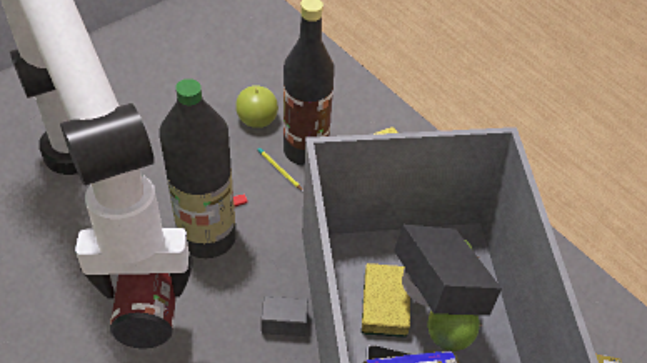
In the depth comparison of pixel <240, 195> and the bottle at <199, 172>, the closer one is the bottle at <199, 172>.
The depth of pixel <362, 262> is 1.23 m.
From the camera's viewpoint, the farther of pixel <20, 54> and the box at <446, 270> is pixel <20, 54>.
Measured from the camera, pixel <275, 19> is 1.58 m away.
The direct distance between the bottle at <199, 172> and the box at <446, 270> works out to 0.35 m.
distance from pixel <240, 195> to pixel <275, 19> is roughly 0.44 m
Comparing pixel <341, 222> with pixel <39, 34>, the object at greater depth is pixel <341, 222>.
